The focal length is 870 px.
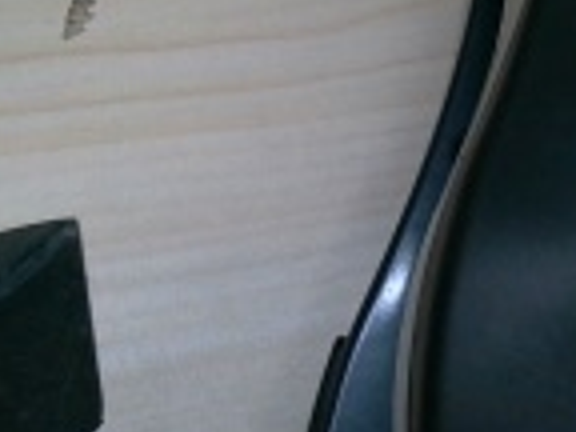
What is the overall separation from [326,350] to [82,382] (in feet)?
0.294

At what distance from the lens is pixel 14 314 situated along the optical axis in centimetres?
8.4

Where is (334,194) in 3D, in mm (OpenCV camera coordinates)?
(11, -5, 199)

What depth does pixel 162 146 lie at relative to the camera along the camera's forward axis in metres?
0.203

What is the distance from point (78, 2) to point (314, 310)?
0.317 feet

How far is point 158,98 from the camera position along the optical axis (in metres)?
0.210

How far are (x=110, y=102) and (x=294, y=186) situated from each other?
0.150 ft

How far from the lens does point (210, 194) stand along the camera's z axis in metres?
0.198

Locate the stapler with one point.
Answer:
[574,270]

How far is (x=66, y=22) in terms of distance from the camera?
219mm

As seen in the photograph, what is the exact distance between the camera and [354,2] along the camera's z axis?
0.228 m

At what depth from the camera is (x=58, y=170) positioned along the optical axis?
0.199 m

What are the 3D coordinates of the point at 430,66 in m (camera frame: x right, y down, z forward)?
(0.036, -0.038, 0.219)

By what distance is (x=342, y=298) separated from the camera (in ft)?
0.612
